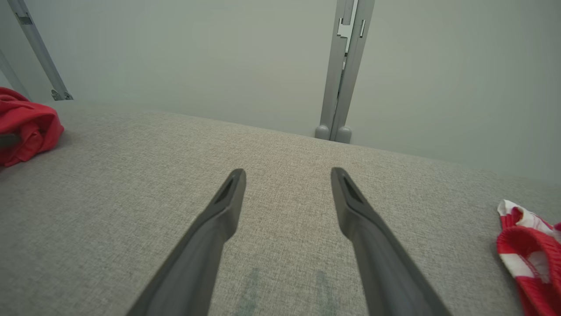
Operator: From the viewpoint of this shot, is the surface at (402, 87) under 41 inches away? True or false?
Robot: True.
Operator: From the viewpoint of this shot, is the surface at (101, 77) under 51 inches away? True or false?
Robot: True.
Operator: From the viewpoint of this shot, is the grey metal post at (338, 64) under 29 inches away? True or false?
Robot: True.
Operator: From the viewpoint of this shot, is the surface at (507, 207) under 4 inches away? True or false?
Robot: False.
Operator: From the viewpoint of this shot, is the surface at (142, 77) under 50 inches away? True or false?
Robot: True.
